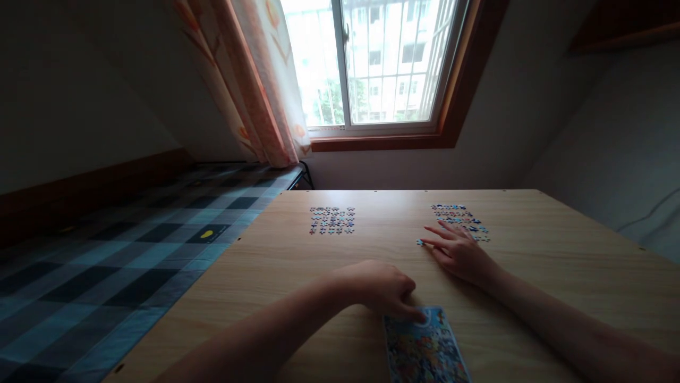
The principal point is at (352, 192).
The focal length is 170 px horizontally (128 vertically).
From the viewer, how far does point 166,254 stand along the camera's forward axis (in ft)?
1.76

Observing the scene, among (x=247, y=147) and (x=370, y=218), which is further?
(x=247, y=147)

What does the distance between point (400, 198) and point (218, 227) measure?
699 millimetres

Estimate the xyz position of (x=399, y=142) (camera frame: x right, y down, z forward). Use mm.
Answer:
(300, -421, 1080)

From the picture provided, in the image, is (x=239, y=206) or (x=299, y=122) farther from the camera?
(x=299, y=122)

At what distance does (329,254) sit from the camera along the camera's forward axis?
0.37 m

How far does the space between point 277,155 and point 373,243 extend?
0.90 meters

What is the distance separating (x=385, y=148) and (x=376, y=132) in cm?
16.3

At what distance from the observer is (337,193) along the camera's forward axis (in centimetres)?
62.8

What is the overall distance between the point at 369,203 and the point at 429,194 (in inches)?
8.50

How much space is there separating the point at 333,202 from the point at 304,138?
0.76m

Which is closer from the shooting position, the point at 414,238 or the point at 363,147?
the point at 414,238

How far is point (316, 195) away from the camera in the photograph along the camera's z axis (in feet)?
2.01

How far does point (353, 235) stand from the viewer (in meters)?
0.42

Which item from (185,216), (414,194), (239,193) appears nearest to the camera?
(414,194)

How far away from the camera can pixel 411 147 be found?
109.3 centimetres

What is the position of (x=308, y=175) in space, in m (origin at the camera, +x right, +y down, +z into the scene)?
(-0.324, -0.160, 1.258)

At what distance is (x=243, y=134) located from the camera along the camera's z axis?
101.4 centimetres

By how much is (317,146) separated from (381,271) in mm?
1069

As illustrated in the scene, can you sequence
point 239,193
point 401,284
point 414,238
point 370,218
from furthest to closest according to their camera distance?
point 239,193, point 370,218, point 414,238, point 401,284

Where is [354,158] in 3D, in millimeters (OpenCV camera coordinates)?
(19, -308, 1180)

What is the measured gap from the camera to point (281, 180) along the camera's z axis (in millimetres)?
1005

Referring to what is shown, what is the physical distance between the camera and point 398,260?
13.73 inches
